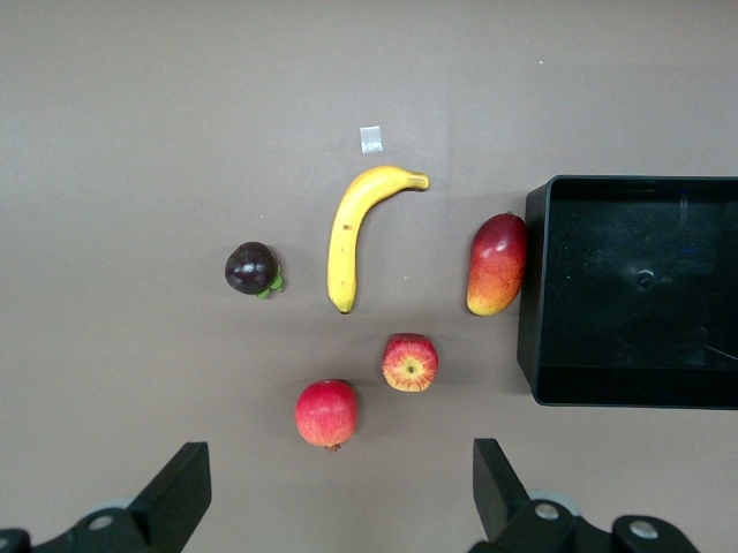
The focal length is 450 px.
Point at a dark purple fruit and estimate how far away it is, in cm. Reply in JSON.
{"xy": [251, 267], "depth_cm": 50.7}
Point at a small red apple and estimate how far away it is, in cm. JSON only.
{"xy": [411, 357], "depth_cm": 51.3}
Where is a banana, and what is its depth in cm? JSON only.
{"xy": [383, 181], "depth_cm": 51.2}
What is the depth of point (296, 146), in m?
0.54
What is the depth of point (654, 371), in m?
0.56
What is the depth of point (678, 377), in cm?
53.5
